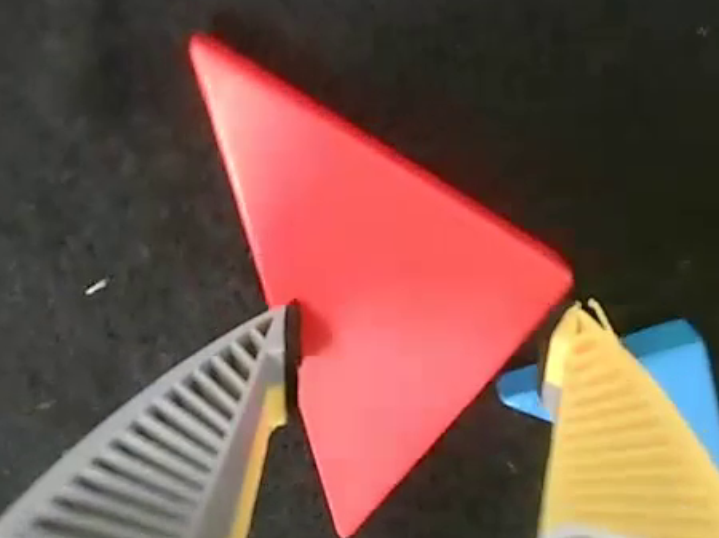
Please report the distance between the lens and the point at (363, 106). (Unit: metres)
In this image, the depth of the point at (363, 106) is roughly 0.105m.
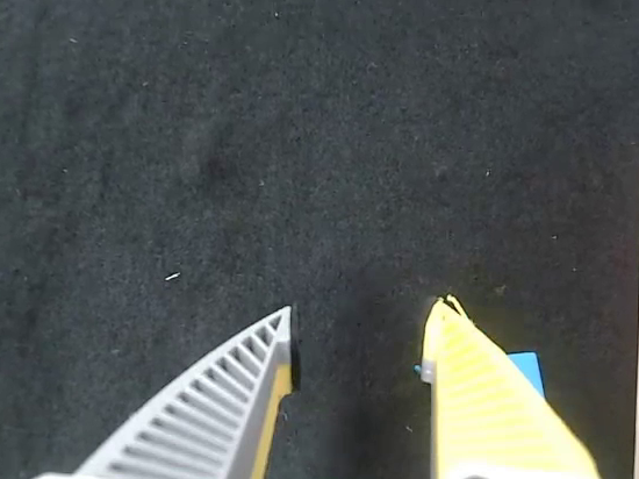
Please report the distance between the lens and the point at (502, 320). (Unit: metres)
In this image, the depth of the point at (502, 320) is roughly 0.158m.
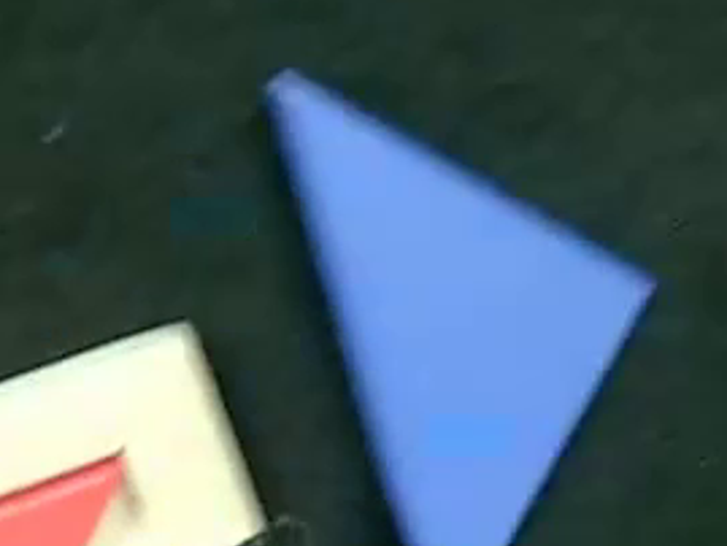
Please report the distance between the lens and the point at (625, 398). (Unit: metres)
In this image, the depth of the point at (625, 398) is roughly 0.158m.
